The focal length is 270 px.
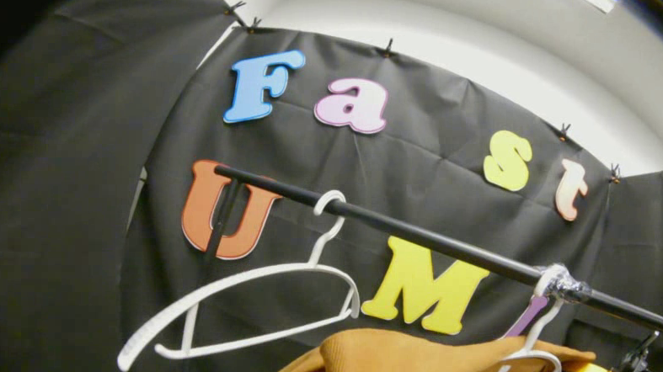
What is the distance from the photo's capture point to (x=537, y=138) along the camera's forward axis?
74.1cm

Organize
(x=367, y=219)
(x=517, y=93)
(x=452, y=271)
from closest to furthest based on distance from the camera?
(x=367, y=219), (x=452, y=271), (x=517, y=93)

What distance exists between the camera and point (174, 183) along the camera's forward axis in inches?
29.22

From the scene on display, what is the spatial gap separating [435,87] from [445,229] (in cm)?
51.8

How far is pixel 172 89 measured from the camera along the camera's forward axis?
0.76m

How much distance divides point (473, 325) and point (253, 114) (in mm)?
1000

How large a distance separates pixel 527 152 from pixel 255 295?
99.2cm

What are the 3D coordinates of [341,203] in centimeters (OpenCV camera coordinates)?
(1.0, 2.0, 27.1)

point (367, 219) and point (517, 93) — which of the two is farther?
point (517, 93)

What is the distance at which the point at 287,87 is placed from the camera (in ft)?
2.62

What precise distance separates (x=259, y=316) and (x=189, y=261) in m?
0.29

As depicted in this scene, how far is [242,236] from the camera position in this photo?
70.0 centimetres

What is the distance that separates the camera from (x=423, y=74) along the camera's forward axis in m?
0.81

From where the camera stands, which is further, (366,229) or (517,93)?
(517,93)

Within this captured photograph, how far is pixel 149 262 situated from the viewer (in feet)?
2.35

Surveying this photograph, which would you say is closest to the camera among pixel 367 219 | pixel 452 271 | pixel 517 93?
pixel 367 219

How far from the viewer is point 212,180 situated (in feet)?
2.39

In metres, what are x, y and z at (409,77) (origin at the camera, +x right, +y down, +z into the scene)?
(0.245, -0.421, 0.807)

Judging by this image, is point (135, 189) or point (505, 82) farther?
point (505, 82)

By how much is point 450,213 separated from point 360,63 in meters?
0.61

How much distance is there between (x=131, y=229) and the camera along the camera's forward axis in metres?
0.73

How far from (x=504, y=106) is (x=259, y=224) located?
910mm

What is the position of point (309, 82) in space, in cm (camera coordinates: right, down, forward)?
(-7.1, -37.6, 80.0)
